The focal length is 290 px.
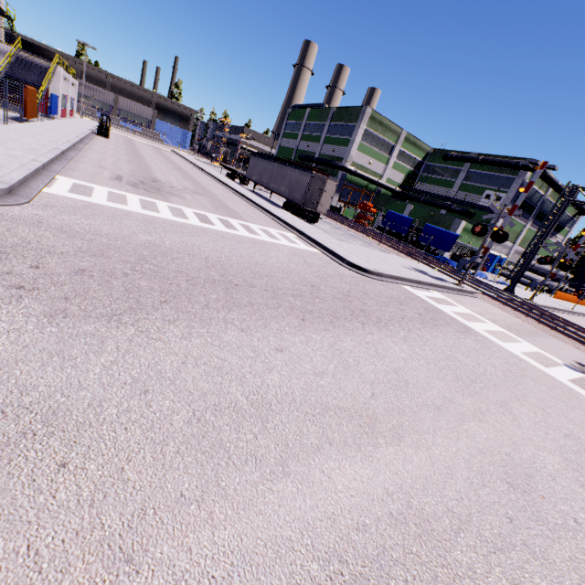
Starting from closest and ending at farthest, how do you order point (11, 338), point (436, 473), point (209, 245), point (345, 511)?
1. point (345, 511)
2. point (11, 338)
3. point (436, 473)
4. point (209, 245)

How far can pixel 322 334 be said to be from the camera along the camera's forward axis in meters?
6.20

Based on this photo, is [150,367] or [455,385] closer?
[150,367]

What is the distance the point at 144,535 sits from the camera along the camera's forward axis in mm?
2160

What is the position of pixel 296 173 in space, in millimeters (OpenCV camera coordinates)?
(351, -10176, 24953)

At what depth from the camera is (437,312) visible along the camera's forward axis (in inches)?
446

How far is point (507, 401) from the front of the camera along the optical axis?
6.26 meters

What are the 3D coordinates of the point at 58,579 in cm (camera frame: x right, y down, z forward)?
(-146, 178, 182)

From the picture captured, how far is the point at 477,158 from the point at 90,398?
52361 mm

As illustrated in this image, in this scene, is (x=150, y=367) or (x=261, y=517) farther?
(x=150, y=367)

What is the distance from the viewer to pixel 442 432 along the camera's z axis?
4500 millimetres

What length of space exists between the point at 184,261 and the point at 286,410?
4.90 meters

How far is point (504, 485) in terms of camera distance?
154 inches

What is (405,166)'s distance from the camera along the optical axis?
4900 cm

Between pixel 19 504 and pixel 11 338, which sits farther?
pixel 11 338

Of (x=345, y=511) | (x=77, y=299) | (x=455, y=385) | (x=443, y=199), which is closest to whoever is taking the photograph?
(x=345, y=511)

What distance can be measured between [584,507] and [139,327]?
22.2 ft

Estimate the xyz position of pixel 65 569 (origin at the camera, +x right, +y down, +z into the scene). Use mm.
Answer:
(-1450, 1771, 1867)

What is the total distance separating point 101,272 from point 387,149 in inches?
1953

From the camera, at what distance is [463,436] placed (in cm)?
460

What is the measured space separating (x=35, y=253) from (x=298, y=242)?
1077 centimetres

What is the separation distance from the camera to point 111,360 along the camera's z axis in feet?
11.7

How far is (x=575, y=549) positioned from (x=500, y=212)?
17.3m
